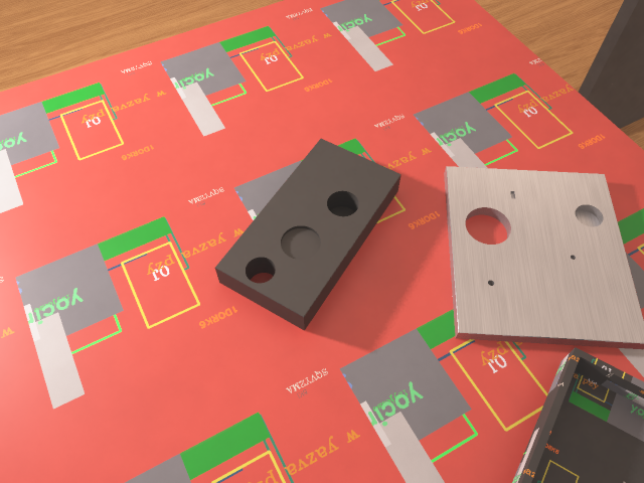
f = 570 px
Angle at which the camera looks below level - 57°
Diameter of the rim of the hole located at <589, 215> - 2.8 centimeters
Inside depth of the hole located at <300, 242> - 0.4 centimeters
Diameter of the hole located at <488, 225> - 4.6 centimeters
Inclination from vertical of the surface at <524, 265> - 90°
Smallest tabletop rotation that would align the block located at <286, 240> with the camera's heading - 31°
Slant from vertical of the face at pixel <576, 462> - 90°
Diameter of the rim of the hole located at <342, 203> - 3.2 centimeters
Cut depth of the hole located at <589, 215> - 1.0 centimeters
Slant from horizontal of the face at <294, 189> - 0°
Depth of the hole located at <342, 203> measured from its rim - 2.6 centimeters
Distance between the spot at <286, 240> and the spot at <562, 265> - 26.7 centimeters
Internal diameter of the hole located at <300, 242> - 3.8 centimeters
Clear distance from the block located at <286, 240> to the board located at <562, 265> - 5.1 centimeters
